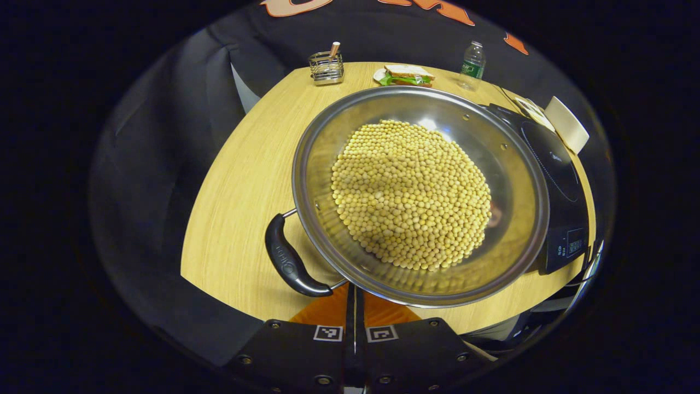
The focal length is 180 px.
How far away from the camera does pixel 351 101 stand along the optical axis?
0.175m

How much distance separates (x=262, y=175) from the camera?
0.214 metres

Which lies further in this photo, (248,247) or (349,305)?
(248,247)

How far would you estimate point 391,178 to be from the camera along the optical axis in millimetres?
183

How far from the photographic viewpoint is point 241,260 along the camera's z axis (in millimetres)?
161

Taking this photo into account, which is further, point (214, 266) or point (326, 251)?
point (214, 266)

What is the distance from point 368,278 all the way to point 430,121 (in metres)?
0.230

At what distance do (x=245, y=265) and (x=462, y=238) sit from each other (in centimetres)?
23.4

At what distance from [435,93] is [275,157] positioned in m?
0.243

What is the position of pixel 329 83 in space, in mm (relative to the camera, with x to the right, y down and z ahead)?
(-47, -308, 325)

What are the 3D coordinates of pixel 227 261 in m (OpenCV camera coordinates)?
(-0.146, 0.085, 0.160)

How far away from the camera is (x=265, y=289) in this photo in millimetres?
146

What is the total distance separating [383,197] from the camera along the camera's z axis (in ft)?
0.569

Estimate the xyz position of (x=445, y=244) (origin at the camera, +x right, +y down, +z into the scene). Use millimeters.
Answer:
(91, 49, 143)

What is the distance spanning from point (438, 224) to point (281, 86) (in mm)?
525

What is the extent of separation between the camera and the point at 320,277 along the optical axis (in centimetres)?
15.2

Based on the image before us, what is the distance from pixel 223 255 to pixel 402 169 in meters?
0.246

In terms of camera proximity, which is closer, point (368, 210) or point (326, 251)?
point (326, 251)

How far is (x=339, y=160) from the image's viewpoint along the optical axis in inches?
7.68

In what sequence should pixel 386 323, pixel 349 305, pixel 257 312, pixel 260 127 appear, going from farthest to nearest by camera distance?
pixel 260 127 > pixel 257 312 > pixel 349 305 > pixel 386 323

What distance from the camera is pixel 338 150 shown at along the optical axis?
196 mm

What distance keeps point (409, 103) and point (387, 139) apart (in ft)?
0.230

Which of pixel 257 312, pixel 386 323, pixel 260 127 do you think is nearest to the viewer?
pixel 386 323
